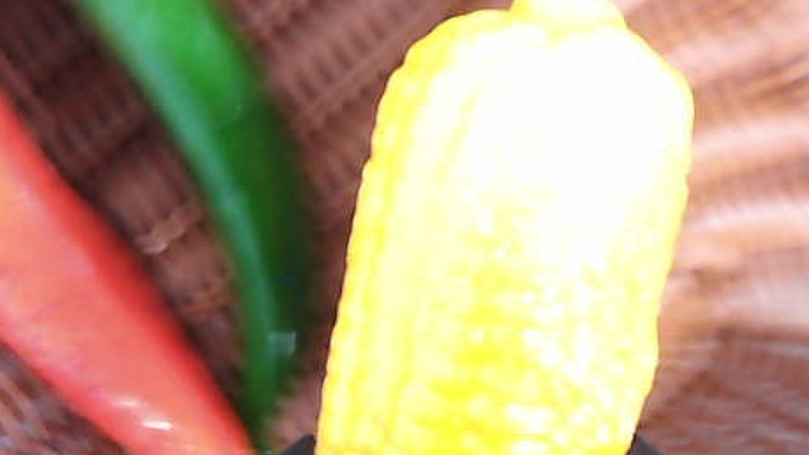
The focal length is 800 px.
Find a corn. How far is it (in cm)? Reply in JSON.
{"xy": [497, 365], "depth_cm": 9.3}
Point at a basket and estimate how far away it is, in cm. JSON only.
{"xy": [772, 279], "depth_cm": 19.0}
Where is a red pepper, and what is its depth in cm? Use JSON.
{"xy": [32, 261], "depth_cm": 16.5}
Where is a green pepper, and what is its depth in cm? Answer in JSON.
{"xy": [189, 103], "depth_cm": 16.6}
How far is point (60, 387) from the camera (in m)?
0.173
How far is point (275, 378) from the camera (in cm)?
18.8
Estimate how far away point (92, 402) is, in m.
0.174
